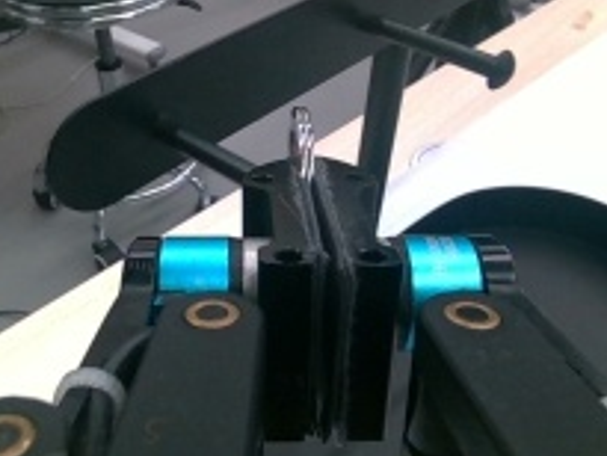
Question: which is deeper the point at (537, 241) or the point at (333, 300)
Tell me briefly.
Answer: Farther: the point at (537, 241)

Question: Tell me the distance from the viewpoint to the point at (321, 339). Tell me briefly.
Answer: It's roughly 3.5 inches from the lens.

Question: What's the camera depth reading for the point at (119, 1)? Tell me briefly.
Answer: 35.1 inches, roughly.

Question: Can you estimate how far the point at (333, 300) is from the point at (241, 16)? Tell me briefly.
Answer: Approximately 78.0 inches.

